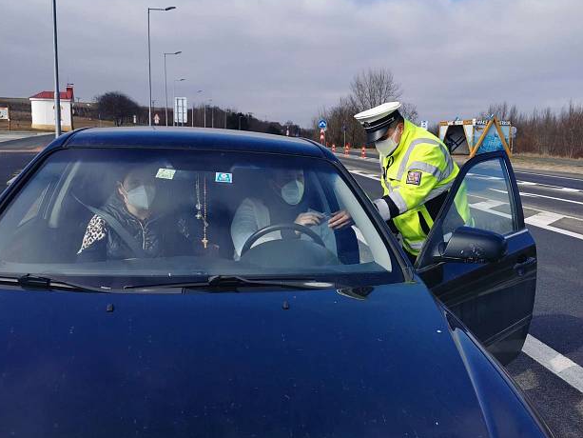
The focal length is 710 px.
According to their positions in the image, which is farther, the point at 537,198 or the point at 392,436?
the point at 537,198

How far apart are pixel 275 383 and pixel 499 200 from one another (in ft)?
9.08

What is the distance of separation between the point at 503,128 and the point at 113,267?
31189mm

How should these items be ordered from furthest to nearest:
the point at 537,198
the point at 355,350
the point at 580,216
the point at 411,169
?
the point at 537,198 > the point at 580,216 > the point at 411,169 > the point at 355,350

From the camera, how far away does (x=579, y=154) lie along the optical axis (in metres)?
65.5

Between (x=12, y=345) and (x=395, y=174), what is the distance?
3.12 m

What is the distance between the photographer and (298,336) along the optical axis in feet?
7.02

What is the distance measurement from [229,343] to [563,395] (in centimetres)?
289

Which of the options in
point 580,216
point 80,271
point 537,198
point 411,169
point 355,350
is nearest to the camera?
point 355,350

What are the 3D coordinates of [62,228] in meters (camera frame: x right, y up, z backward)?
(-0.90, -0.04, -2.83)

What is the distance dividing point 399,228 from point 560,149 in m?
73.7

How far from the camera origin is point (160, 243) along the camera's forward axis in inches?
111

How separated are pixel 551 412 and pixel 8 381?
10.1 ft

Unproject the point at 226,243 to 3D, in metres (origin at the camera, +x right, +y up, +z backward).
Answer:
(-0.26, -0.10, -2.85)

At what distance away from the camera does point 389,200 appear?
14.5 ft

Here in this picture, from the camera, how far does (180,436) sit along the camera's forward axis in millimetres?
1627

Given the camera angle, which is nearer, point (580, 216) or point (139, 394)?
point (139, 394)

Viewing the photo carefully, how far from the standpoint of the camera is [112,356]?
6.47 ft

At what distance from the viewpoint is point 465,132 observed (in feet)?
100

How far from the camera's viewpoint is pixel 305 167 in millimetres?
3288

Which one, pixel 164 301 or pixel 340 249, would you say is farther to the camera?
pixel 340 249

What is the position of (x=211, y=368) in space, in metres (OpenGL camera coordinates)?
(-0.22, -0.40, -1.92)

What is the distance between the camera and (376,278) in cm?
269
